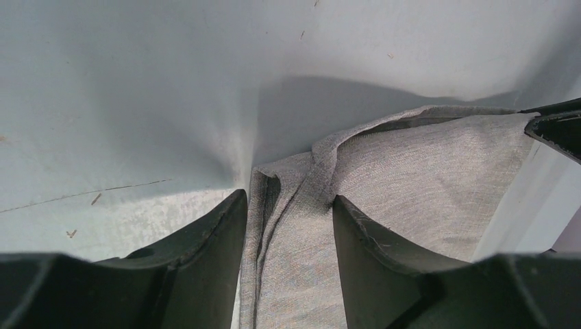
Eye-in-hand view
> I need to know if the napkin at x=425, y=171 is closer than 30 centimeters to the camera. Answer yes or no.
yes
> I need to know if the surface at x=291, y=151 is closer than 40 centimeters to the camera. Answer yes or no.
yes
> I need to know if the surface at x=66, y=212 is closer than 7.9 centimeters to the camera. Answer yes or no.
no
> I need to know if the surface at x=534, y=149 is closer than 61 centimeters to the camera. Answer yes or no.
yes
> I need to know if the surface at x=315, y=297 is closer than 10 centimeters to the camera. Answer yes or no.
no
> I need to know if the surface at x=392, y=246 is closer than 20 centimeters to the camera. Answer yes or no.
yes
